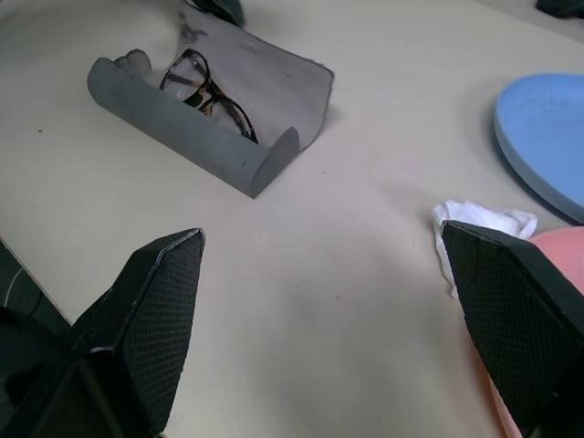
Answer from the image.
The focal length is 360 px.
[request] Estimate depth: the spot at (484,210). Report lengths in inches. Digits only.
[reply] 8.5
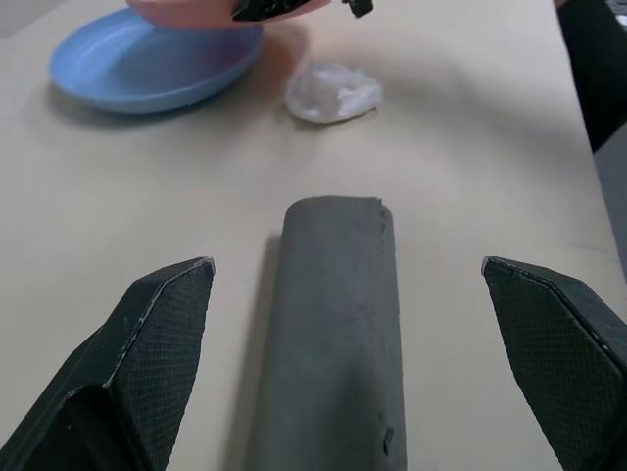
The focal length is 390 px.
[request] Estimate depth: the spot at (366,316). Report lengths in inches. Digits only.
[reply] 6.1
